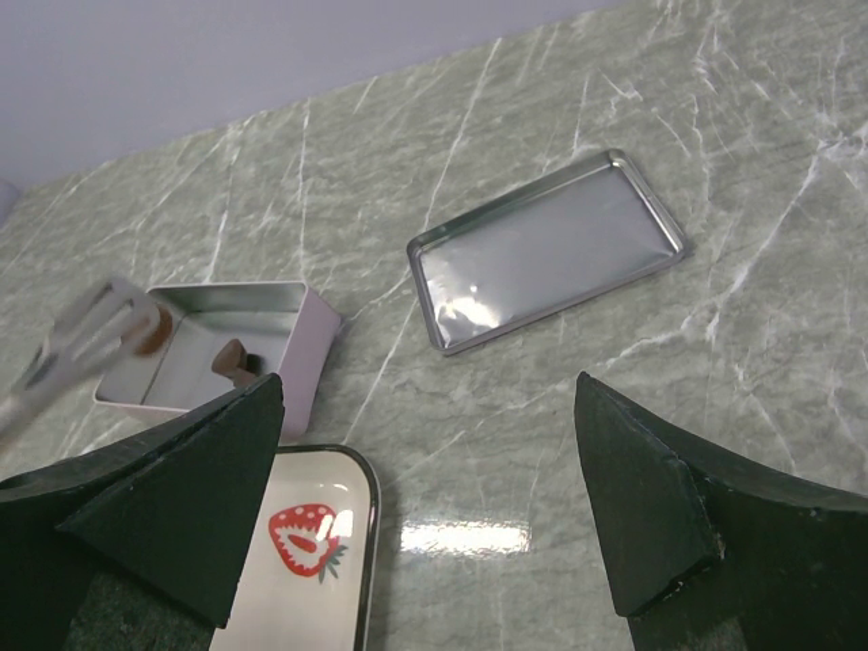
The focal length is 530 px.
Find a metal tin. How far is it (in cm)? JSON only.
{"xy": [586, 229], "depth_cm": 40.8}
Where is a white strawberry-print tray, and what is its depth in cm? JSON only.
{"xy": [303, 597], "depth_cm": 34.0}
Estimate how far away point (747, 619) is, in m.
0.066
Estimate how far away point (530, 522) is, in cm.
31.8
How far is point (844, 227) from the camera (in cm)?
33.6
